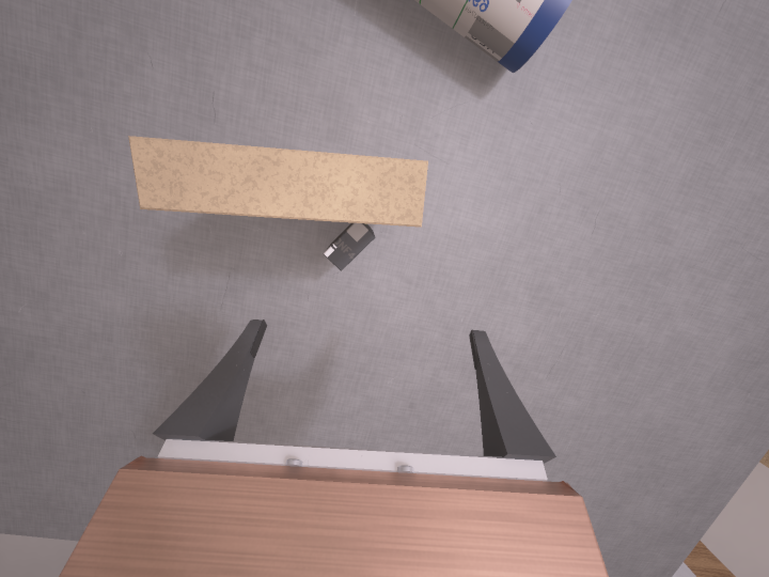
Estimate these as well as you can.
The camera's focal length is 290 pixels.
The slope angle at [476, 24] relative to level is 74°.
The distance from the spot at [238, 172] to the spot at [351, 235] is 10.7 centimetres.
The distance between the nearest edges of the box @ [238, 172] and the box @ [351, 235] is 0.4 centimetres.
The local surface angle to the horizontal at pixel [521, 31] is 51°.
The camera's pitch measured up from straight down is 17°.
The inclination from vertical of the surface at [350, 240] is 90°.
